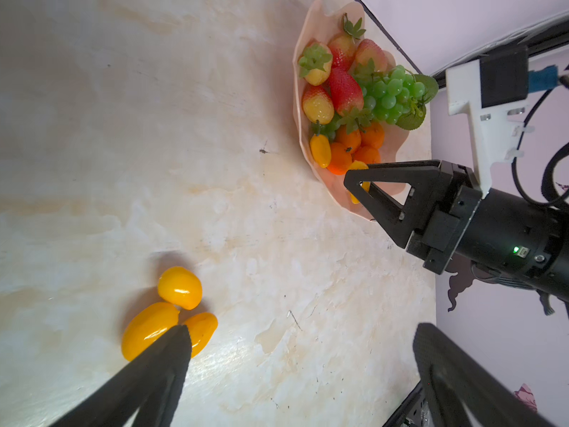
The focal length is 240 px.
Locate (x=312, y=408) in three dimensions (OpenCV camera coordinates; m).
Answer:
(0.037, 0.232, 0.310)

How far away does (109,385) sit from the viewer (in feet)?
0.233

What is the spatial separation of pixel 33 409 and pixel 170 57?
0.796ft

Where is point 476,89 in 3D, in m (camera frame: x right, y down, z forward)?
(0.135, -0.081, 0.156)

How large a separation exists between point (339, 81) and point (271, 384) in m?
0.330

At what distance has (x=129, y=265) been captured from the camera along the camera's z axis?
0.606ft

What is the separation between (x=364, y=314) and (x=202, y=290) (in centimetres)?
28.8

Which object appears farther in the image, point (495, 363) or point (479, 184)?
point (495, 363)

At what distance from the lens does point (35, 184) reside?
0.504 ft

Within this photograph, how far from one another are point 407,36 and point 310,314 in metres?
0.633

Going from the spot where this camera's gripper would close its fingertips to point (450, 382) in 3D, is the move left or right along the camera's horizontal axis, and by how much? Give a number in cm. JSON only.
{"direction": "right", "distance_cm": 4.4}

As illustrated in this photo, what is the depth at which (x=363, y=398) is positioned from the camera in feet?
1.271

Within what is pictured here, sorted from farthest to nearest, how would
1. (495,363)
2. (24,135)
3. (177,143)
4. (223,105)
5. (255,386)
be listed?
(495,363) > (255,386) > (223,105) > (177,143) > (24,135)

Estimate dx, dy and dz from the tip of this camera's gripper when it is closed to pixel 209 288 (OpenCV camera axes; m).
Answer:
(-0.073, 0.016, 0.127)

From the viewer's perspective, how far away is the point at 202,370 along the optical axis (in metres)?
0.220

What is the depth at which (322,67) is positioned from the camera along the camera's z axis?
0.797 ft

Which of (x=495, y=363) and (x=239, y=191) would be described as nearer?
(x=239, y=191)

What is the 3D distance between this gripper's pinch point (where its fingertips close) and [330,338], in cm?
27.3

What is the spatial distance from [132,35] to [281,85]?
0.497 feet

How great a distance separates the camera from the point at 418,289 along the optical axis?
0.555 meters

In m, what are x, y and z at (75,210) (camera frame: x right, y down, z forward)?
(-0.136, -0.002, 0.166)

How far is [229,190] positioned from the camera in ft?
0.781

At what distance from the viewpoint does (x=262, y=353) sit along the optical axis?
0.859 ft

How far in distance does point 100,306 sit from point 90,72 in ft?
0.497

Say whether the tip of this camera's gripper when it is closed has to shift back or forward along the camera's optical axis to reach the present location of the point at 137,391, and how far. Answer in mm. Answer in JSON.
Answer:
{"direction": "back", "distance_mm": 22}

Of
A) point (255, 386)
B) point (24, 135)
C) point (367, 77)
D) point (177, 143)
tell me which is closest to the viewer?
point (24, 135)

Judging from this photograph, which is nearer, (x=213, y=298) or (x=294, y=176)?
(x=213, y=298)
